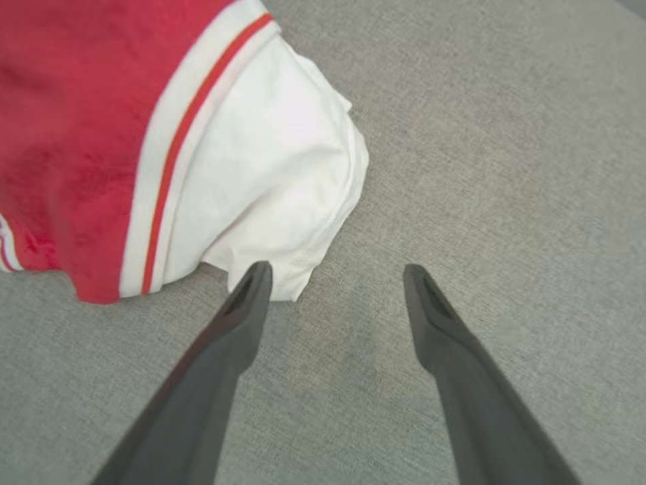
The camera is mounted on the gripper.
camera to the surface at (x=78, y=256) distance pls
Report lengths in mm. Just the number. 139
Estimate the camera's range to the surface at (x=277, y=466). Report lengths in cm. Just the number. 16.3
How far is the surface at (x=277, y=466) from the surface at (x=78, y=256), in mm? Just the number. 136
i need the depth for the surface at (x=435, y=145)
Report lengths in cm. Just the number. 18.2
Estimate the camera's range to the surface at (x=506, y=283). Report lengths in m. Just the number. 0.174
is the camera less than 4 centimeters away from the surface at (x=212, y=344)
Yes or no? no
